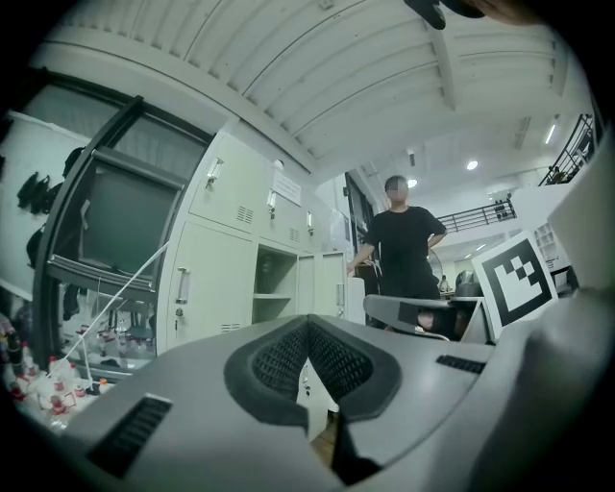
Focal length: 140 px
Question: What depth does the camera see the spot at 242,299 at?
(1) 50.9 cm
(2) 84.4 cm
(3) 30.7 cm
Answer: 1

Question: Please report the distance between the lens and the spot at 366,193.
(1) 322.5 cm
(2) 528.9 cm
Answer: 2

Question: I'd like the distance from the camera to the spot at 434,195.
(1) 429.6 cm
(2) 43.3 cm
(3) 199.9 cm
(4) 93.0 cm
Answer: 1

Question: How far from the camera would you say the spot at 242,263 is?
(1) 54.0 cm
(2) 12.3 cm
(3) 25.8 cm
Answer: 1

Question: Compare the depth of the spot at 226,340 and the spot at 340,147. Which is farther?
(1) the spot at 226,340
(2) the spot at 340,147
Answer: 2

Question: What distance is there between the spot at 366,193 and the spot at 328,336?
(1) 862.5 cm
(2) 605.4 cm
(3) 1228.8 cm
(4) 1750.7 cm
Answer: 2

Question: How much is the distance from the spot at 340,147 to the spot at 226,340?
(1) 233.0 cm
(2) 53.0 cm
(3) 111.1 cm
Answer: 1

